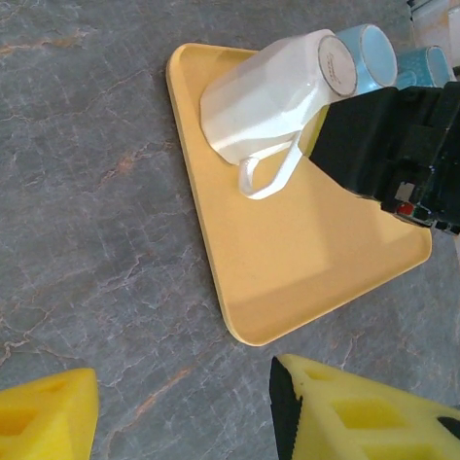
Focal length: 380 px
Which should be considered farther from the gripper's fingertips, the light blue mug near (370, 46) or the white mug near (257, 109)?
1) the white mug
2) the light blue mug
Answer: 2
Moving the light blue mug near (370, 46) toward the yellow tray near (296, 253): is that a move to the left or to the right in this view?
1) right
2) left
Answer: 2
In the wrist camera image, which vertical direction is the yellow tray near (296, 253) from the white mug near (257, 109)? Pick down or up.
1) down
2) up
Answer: 1
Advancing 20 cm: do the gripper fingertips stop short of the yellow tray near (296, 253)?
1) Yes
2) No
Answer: 1
